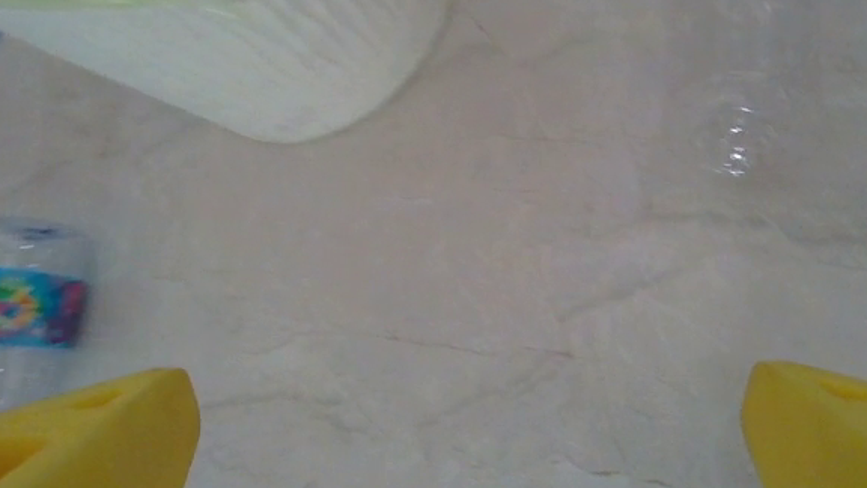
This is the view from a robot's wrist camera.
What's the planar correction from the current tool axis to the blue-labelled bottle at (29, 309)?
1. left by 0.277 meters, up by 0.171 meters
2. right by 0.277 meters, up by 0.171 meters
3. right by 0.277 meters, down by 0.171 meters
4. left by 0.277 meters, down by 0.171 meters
4
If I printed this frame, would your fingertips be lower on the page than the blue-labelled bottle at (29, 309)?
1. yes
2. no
1
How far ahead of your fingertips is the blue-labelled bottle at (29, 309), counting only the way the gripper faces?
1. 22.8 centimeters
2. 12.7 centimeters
1
